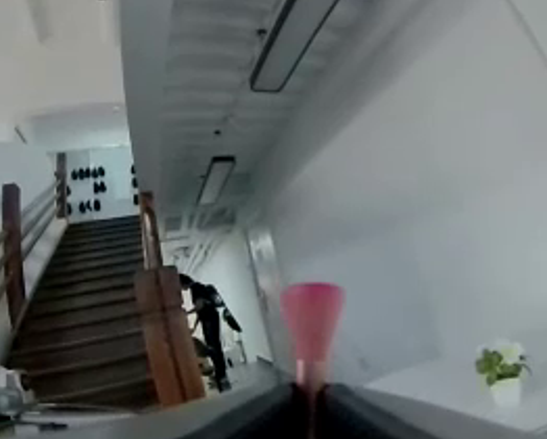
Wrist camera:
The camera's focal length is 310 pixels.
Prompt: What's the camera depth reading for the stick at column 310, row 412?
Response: 10 cm

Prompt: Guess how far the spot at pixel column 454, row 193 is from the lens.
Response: 135 cm

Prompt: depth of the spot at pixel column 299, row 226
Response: 296 cm

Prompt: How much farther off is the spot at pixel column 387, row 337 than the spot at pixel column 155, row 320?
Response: 83 cm

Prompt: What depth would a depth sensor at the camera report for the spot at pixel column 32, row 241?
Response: 327 cm

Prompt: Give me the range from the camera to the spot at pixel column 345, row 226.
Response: 225 cm

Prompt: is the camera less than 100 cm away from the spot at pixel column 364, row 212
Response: No

